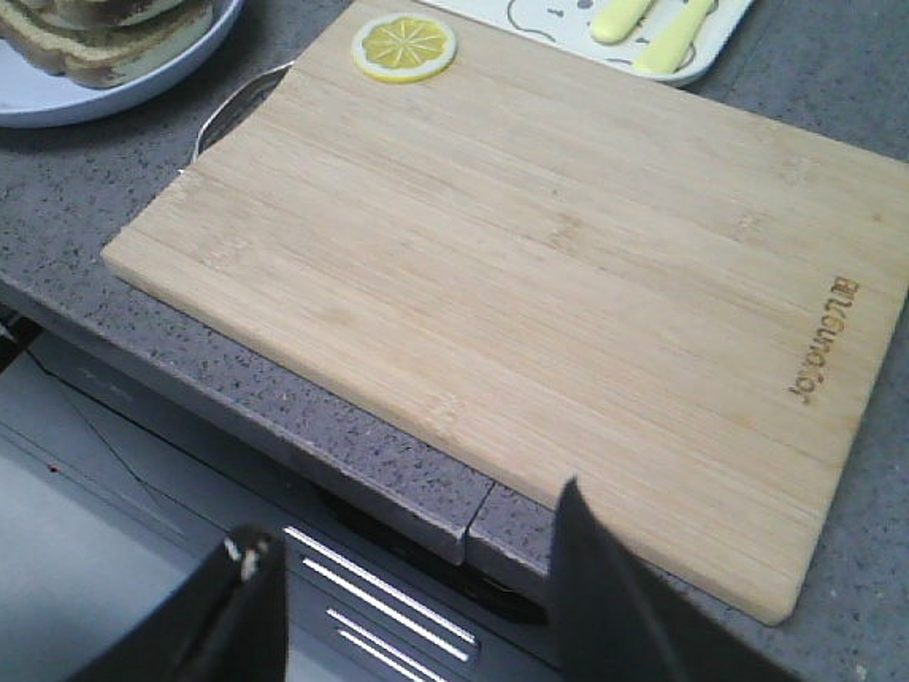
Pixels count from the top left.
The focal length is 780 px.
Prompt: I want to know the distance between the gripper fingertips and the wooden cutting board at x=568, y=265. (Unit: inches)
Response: Approx. 10.3 inches

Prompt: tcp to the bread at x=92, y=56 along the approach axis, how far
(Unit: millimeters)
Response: Approx. 372 millimeters

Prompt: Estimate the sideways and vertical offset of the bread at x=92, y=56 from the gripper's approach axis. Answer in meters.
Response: 0.175 meters to the left, 0.077 meters up

